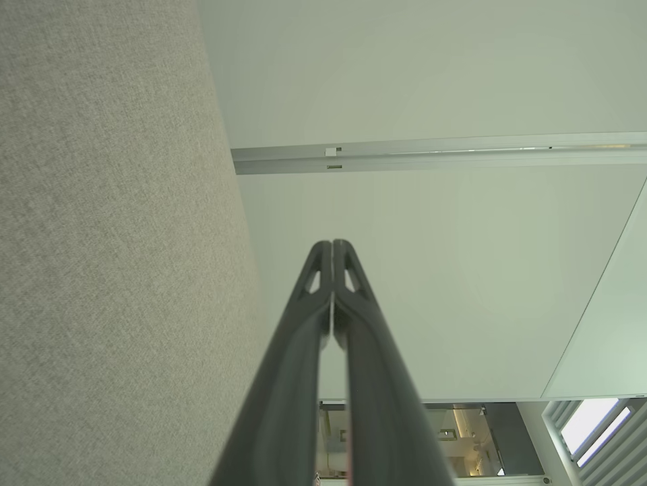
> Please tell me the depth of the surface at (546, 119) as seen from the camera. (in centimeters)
Looks like 63.4 centimeters.
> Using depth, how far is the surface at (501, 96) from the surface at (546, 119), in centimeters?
About 10.8 centimeters, straight-line.
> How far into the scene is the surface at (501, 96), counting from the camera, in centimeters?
The surface at (501, 96) sits about 61.8 centimeters away.
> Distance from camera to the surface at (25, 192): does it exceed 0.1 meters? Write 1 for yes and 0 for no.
1
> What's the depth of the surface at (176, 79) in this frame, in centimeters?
26.5 centimeters or so.
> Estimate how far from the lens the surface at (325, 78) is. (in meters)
It's 0.629 meters away.
